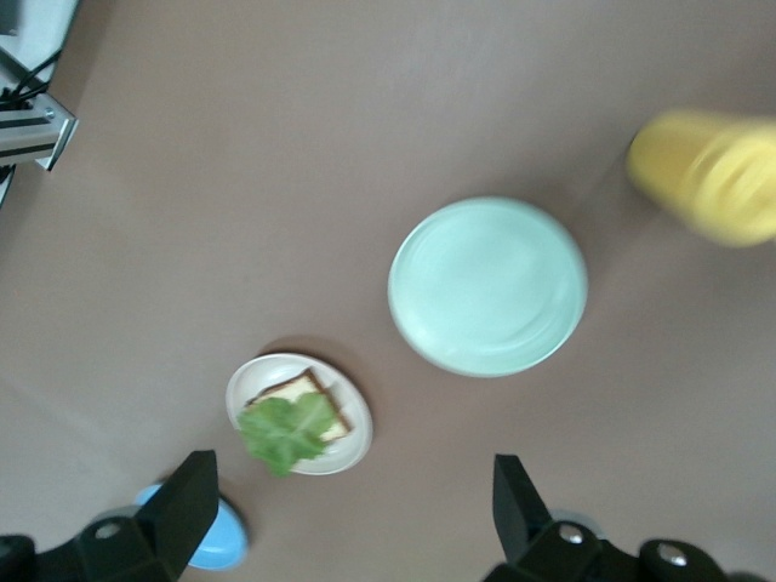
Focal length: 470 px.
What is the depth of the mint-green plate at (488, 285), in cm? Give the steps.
Actual size: about 20.5 cm
Edge pixels: (420, 354), (555, 220)
Apparent size = sqrt((555 - 420)^2 + (354 - 220)^2) = 190 px
Distance from the camera = focal length * actual size / apparent size = 470 * 20.5 / 190 = 50.7 cm
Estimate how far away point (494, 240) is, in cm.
48.3
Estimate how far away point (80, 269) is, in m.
0.628
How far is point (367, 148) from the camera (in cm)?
47.7
